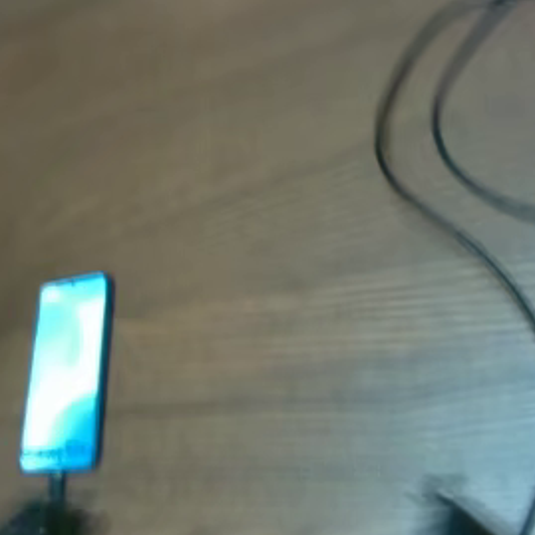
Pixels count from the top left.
**Measure the phone @ <74, 303> for me, longest side. Use inches. Digits only.**
6.3

**Quick one: depth of the phone @ <74, 303>? Use inches. Digits only.**
21.4

